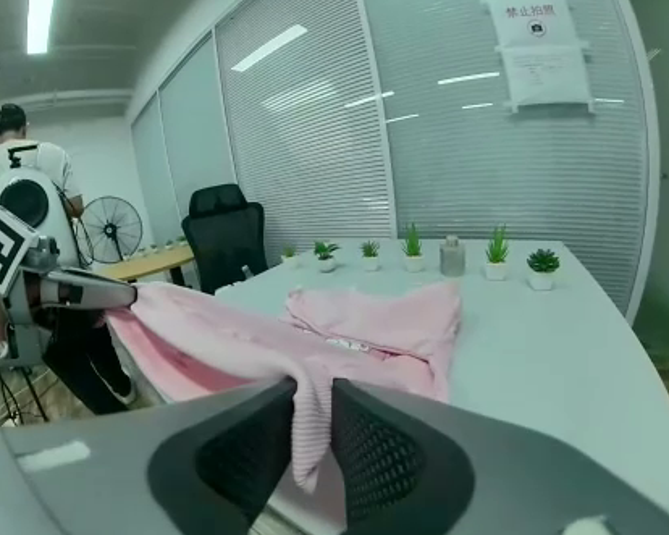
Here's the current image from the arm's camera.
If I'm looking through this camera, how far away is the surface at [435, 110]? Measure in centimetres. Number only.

86.5

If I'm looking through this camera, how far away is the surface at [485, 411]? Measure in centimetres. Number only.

24.4

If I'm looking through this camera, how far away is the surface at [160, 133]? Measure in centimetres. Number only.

200.2

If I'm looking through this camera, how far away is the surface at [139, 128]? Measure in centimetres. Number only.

226.7

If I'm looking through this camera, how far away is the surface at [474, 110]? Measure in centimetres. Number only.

78.9

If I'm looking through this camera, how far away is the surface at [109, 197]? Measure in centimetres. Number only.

213.5

